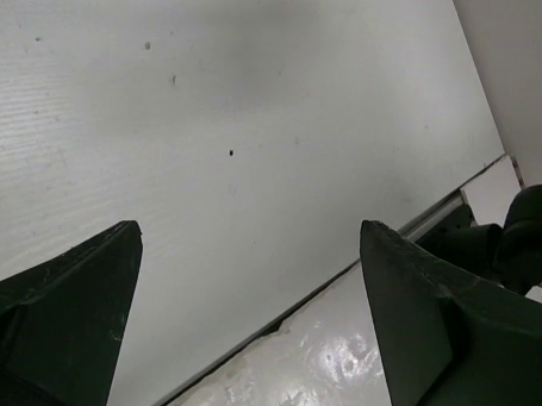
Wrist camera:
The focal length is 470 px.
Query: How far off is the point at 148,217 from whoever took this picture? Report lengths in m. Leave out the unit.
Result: 0.284
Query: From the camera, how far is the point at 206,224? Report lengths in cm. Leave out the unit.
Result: 31.2
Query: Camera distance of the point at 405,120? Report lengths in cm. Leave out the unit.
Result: 52.3
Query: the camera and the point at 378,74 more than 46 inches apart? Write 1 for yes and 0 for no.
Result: 0
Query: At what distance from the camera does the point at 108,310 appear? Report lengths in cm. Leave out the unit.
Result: 12.3
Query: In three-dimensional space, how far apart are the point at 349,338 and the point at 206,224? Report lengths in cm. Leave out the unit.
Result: 16.1
